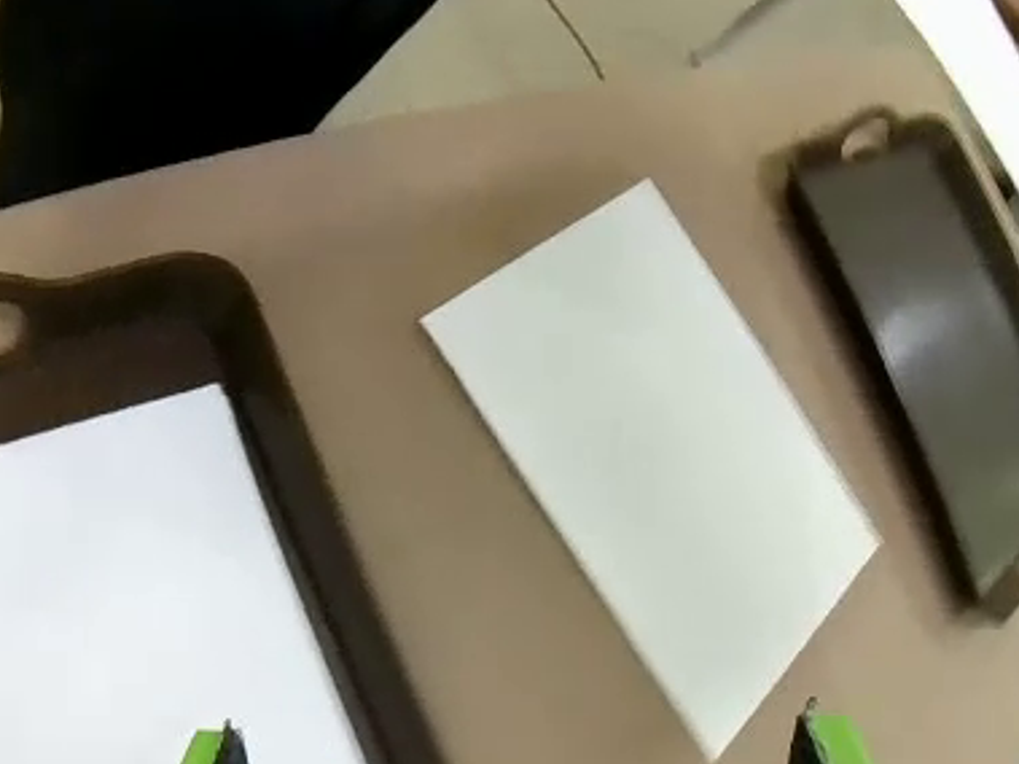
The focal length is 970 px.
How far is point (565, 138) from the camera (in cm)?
59.0
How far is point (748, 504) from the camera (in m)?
0.60
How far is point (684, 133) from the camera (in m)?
0.65
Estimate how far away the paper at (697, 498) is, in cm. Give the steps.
Physical size: about 29.9 cm
Opposite edges: (535, 248), (798, 652)
Apparent size = sqrt((798 - 535)^2 + (652 - 248)^2) = 482 px
Distance from the camera = focal length * physical size / apparent size = 970 * 29.9 / 482 = 60.2 cm
